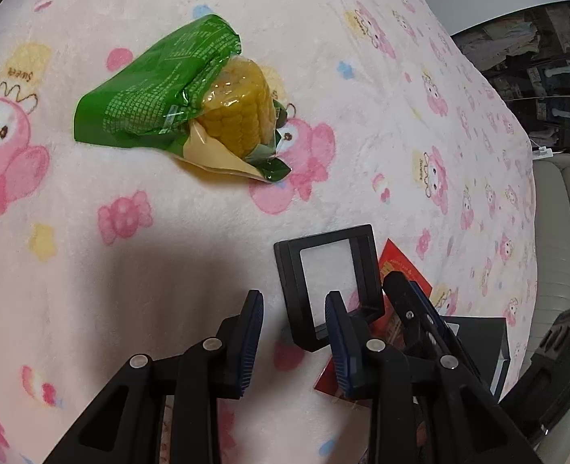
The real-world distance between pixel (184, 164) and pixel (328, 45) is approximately seventeen centimetres.
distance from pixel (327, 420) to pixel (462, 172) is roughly thirty-nine centimetres
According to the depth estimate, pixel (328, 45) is seventeen centimetres from the camera.
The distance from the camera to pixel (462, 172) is thirty-two centimetres.
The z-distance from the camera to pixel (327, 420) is fifteen centimetres.
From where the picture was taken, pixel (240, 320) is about nine centimetres away.
